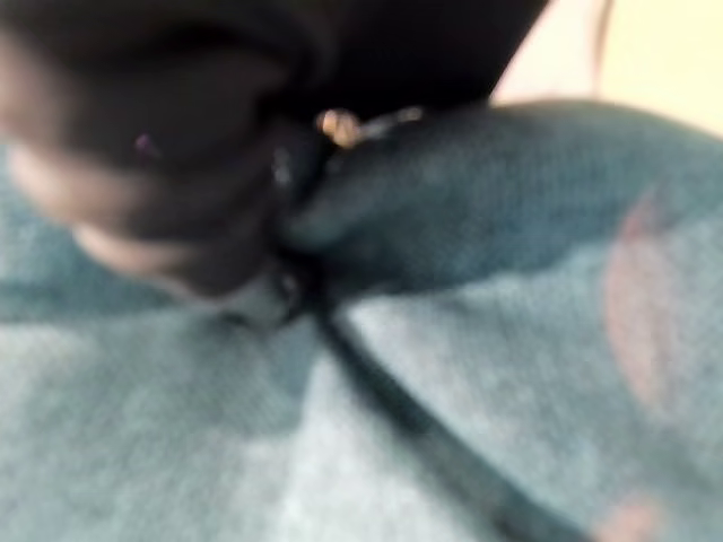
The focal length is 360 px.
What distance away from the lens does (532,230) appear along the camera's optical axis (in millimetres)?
87

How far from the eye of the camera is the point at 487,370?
0.279ft

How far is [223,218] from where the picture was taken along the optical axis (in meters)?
0.064

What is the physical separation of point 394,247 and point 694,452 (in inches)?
3.04

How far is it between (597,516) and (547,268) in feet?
0.182

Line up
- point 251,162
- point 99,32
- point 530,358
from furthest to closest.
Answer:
point 530,358, point 251,162, point 99,32

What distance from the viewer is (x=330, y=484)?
0.287 ft

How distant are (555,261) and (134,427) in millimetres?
116

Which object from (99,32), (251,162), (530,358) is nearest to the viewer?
(99,32)

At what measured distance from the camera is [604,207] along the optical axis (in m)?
0.084

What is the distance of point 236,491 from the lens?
3.67 inches

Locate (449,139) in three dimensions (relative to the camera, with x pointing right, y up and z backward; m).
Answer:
(0.025, 0.036, -0.086)

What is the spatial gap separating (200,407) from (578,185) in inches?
4.40

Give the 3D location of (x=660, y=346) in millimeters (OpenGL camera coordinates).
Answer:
(70, -13, -79)

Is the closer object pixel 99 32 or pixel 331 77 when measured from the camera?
pixel 99 32

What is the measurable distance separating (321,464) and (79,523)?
0.062 m

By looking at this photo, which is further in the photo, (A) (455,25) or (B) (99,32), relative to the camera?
(A) (455,25)

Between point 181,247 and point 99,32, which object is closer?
point 99,32

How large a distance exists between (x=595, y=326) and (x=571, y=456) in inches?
1.18

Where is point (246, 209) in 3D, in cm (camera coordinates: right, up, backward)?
(-1.8, 1.5, -6.7)

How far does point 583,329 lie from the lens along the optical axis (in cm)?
8.5

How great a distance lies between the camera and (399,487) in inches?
3.22

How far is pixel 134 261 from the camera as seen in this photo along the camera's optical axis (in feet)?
0.211
